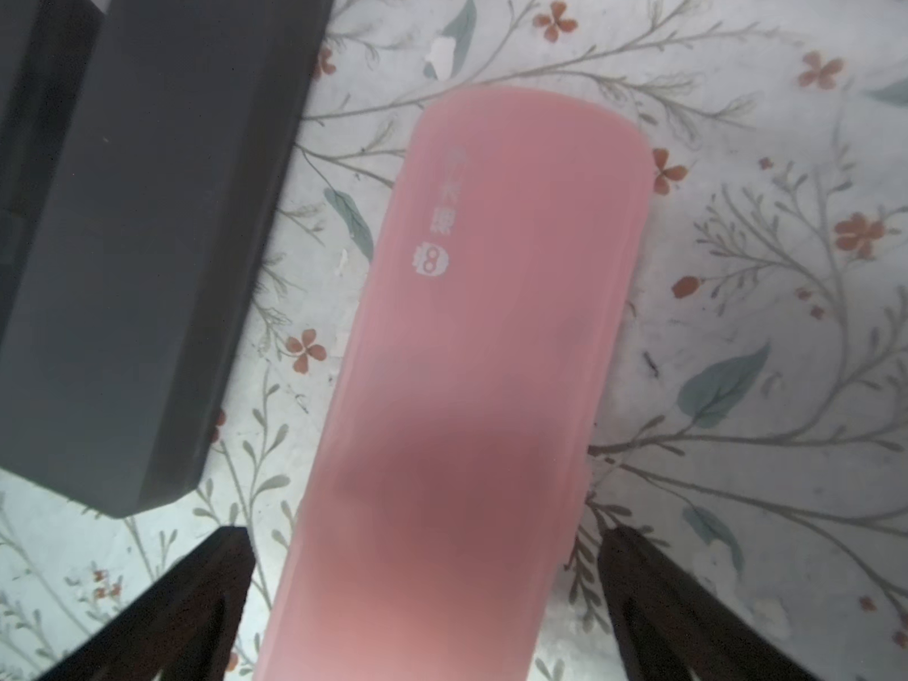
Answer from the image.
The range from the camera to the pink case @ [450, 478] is 11.5 cm.
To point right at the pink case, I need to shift 0.7 cm right and 0.1 cm up.
